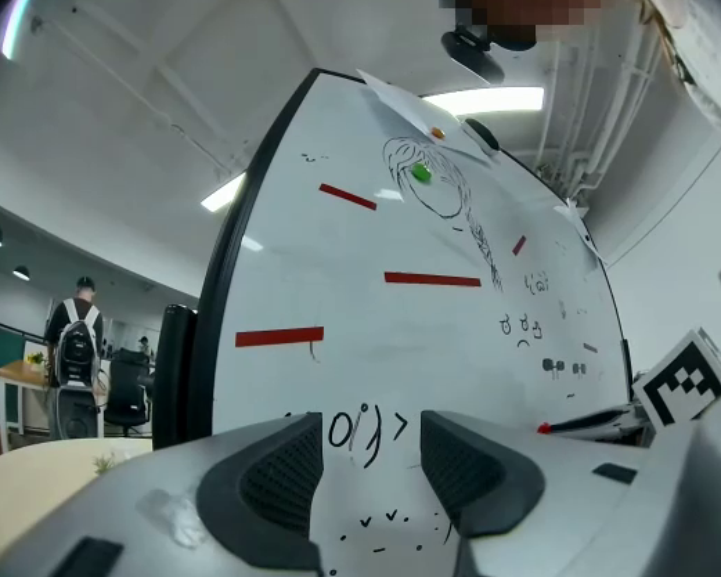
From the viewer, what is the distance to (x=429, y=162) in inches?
12.01

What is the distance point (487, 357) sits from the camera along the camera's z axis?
19.4 centimetres

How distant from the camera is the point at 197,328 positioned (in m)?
0.12

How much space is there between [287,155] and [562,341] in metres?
0.49

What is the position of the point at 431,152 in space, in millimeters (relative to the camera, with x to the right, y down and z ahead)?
(117, -236, 322)

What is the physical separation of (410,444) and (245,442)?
134 millimetres

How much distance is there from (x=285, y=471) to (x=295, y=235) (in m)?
0.17

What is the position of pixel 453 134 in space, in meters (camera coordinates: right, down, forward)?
(0.200, -0.349, 0.395)

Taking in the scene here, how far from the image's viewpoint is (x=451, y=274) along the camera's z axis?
0.22 metres

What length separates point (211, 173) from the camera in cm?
201.9

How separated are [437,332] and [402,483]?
136 millimetres

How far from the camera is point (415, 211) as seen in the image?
0.24 metres

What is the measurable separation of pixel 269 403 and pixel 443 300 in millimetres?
180

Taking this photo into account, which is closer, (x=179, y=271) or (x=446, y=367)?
(x=446, y=367)

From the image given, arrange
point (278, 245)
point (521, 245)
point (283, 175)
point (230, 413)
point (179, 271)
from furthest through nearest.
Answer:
point (179, 271) > point (521, 245) > point (283, 175) > point (278, 245) > point (230, 413)

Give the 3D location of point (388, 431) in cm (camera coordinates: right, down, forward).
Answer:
(2.1, 11.0, 13.8)

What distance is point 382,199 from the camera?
0.763 ft

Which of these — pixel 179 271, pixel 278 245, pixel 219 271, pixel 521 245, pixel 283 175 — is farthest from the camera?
pixel 179 271

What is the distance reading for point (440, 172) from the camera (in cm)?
30.4

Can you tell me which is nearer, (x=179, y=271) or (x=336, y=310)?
(x=336, y=310)

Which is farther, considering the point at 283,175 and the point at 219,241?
the point at 283,175

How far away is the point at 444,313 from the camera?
0.20 meters

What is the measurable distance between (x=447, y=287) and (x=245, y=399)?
0.21 metres
